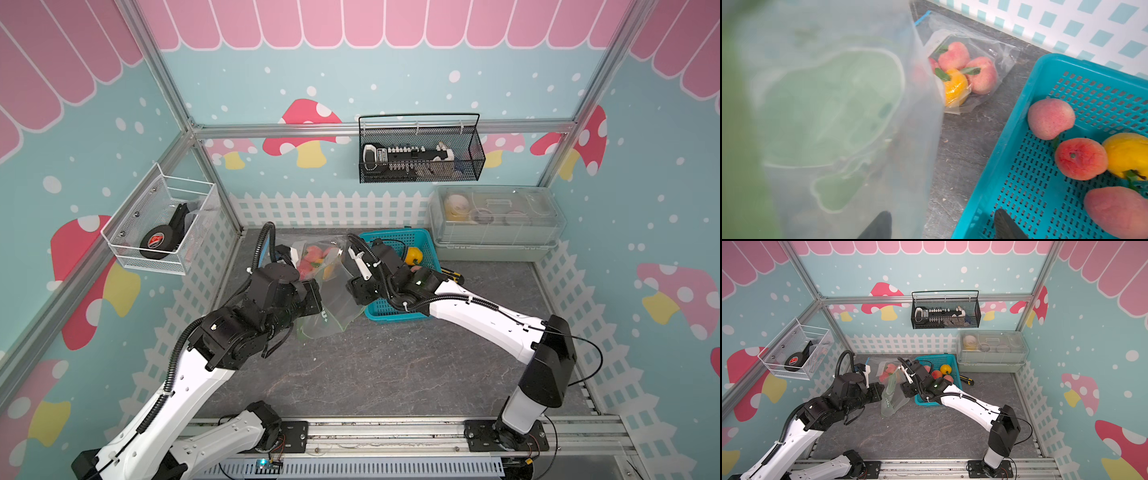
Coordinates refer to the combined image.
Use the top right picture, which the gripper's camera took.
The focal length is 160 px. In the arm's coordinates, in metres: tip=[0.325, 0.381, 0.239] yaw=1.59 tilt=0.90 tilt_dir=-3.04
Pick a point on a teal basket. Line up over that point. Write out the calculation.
Teal basket: pixel (1062, 218)
Where the gripper would land: (954, 217)
Offset right in the image ≈ 0.188 m
Offset up in the image ≈ -0.001 m
Image right, in the arm's axes = (cos(yaw), sin(yaw)) = (cos(1.59), sin(1.59)) = (-0.019, 1.000)
Image up, in the arm's axes = (-sin(yaw), cos(yaw)) = (-1.000, -0.019)
Move = offset right × image right + offset up × image up = 0.188 × (-0.019, 1.000) + (-0.001) × (-1.000, -0.019) = (-0.003, 0.188) m
Goal = tip + move = (0.325, 0.381) + (-0.003, 0.188) = (0.322, 0.569) m
Distance to move = √((-0.003)² + 0.188²) = 0.188 m
Lined up before moving (within 0.02 m)? 0.188 ≥ 0.02, so no
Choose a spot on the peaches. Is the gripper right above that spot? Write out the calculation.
Peaches: pixel (1081, 158)
Where the gripper would land: (954, 217)
Offset right in the image ≈ 0.206 m
Offset up in the image ≈ 0.080 m
Image right, in the arm's axes = (cos(yaw), sin(yaw)) = (cos(1.59), sin(1.59)) = (-0.019, 1.000)
Image up, in the arm's axes = (-sin(yaw), cos(yaw)) = (-1.000, -0.019)
Move = offset right × image right + offset up × image up = 0.206 × (-0.019, 1.000) + 0.080 × (-1.000, -0.019) = (-0.084, 0.204) m
Goal = tip + move = (0.325, 0.381) + (-0.084, 0.204) = (0.241, 0.585) m
Distance to move = √((-0.084)² + 0.204²) = 0.221 m
Lined up (within 0.02 m)? 0.221 ≥ 0.02, so no
